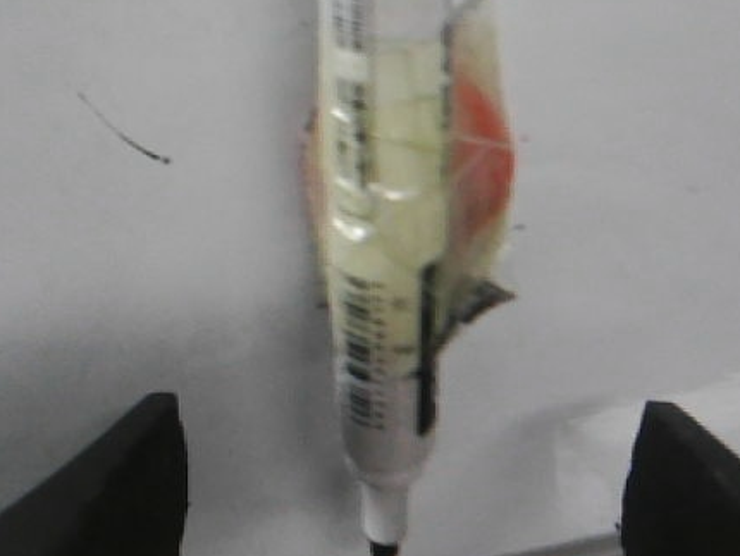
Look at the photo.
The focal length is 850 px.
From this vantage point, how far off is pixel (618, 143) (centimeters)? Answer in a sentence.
Pixel (618, 143) is at a depth of 12.5 centimeters.
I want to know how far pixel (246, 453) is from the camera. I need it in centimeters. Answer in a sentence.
Relative to the camera, pixel (246, 453) sits at a depth of 14.9 centimeters.
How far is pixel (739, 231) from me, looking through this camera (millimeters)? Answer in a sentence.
In camera coordinates, pixel (739, 231) has a depth of 133 millimeters.
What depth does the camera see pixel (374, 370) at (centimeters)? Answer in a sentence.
Along the camera's viewing axis, pixel (374, 370) is 11.4 centimeters out.
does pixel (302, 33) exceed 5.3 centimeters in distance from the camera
Yes
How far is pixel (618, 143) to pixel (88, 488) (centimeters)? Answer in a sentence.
Between pixel (618, 143) and pixel (88, 488), the distance is 8.5 centimeters.
